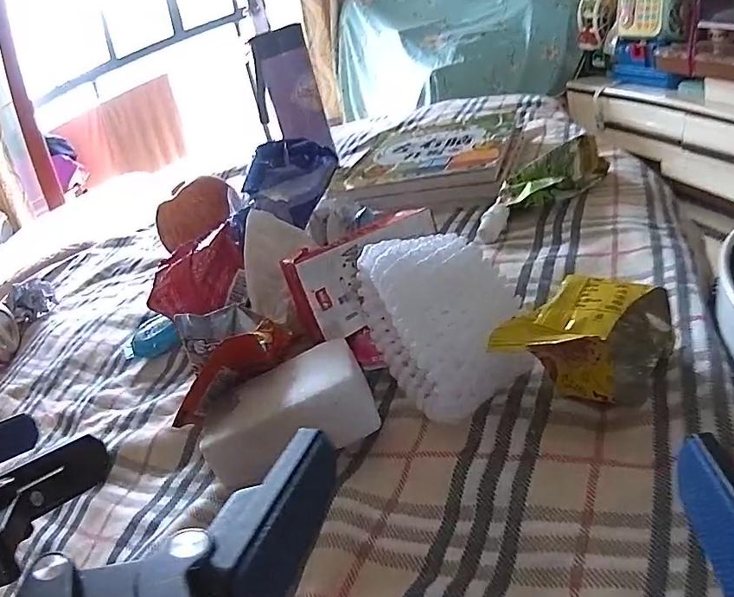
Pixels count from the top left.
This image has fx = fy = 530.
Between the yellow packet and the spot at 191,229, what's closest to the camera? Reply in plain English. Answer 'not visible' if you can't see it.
Depth-wise, of the yellow packet and the spot at 191,229, the nearer is the yellow packet.

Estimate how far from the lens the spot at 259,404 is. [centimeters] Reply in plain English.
In camera coordinates, the spot at 259,404 has a depth of 23 centimetres.

